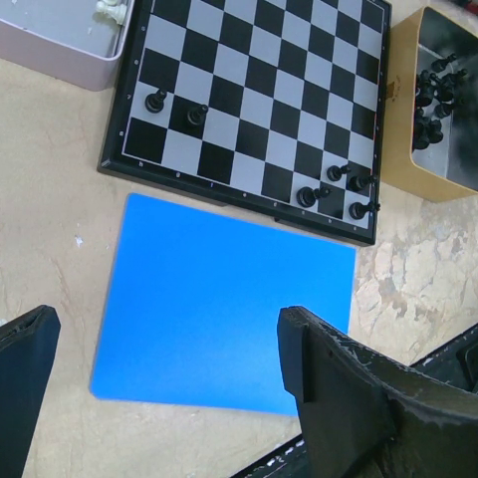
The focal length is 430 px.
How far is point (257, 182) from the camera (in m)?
0.379
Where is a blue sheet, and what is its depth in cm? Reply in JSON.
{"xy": [211, 269], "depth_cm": 36.4}
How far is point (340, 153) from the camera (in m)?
0.423
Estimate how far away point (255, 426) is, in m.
0.370
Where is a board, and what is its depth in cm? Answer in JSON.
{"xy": [278, 60], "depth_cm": 40.4}
